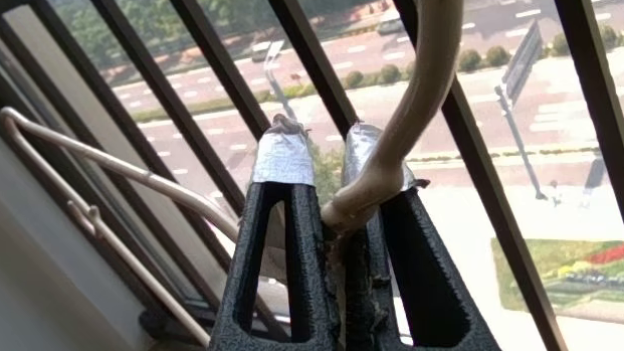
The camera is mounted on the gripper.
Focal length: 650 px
Question: Pixel x=163, y=340 further away than pixel x=65, y=104?
(1) No (2) Yes
Answer: 2

Question: Where along the depth axis is pixel x=496, y=95, counting from the camera?
(1) 71.5 inches (2) 25.0 inches (3) 35.5 inches (4) 50.4 inches
Answer: 2

Question: Pixel x=617, y=253 is how far from pixel x=200, y=272?
(1) 4.1 inches (2) 28.7 inches (3) 7.9 inches (4) 15.1 inches
Answer: 2

Question: Along the viewing direction, how far away is pixel x=200, y=272?
(1) 47.1 inches (2) 78.2 inches
Answer: 1

